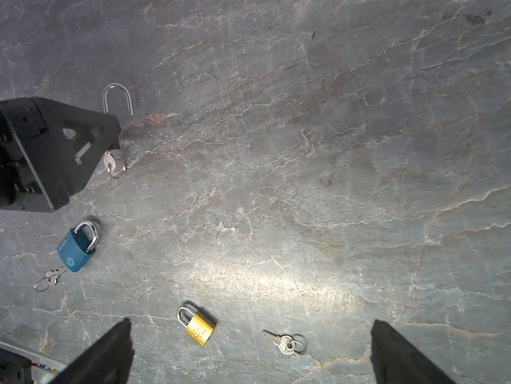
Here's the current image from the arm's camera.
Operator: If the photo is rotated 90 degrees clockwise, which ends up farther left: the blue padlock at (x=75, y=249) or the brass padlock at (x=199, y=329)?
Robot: The brass padlock
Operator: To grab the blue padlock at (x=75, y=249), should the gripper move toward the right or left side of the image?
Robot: Left
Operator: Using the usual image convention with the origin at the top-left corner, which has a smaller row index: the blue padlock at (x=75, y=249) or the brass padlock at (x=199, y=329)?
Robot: The blue padlock
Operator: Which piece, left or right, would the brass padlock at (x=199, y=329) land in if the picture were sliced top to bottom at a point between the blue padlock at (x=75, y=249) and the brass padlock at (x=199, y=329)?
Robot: Right
